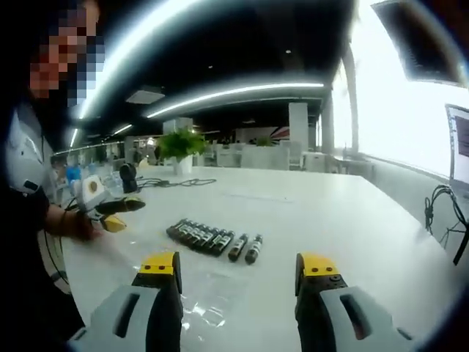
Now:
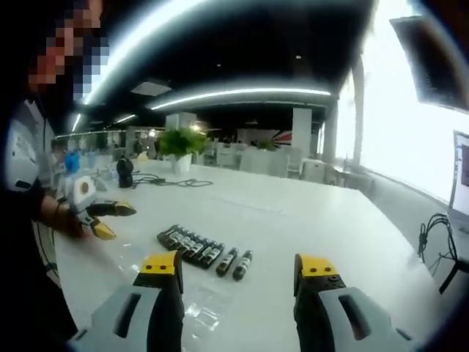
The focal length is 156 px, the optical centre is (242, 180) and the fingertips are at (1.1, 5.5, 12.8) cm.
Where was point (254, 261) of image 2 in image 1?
[265, 245]
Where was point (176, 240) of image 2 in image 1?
[185, 232]
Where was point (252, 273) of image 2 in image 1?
[264, 256]
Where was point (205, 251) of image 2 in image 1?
[216, 239]
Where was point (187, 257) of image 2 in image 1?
[198, 246]
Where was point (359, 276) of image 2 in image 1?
[366, 257]
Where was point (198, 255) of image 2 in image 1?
[209, 243]
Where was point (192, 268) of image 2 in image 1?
[203, 257]
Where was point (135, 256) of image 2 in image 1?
[143, 251]
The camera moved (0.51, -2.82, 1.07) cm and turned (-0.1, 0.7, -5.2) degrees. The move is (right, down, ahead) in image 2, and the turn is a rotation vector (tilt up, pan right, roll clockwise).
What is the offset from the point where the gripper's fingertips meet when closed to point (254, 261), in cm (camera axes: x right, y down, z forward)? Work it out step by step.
Match in image 1: (265, 245)
Lens distortion: too large to triangulate
Estimated depth ≈ 26.9 cm
Right of the camera ≈ 2.3 cm
Down from the camera ≈ 15.5 cm
From the fingertips = (right, down, depth) − fingertips = (2.3, 15.5, 26.9) − (1.1, 5.5, 12.8) = (1.2, 10.0, 14.1) cm
Between the fingers? no
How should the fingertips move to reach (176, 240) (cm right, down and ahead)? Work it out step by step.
Match in image 1: (185, 232)
Lens distortion: too large to triangulate
Estimated depth ≈ 28.6 cm
Right of the camera ≈ -13.9 cm
Down from the camera ≈ 12.5 cm
From the fingertips = (right, down, depth) − fingertips = (-13.9, 12.5, 28.6) − (1.1, 5.5, 12.8) = (-15.0, 7.0, 15.8) cm
Between the fingers? no
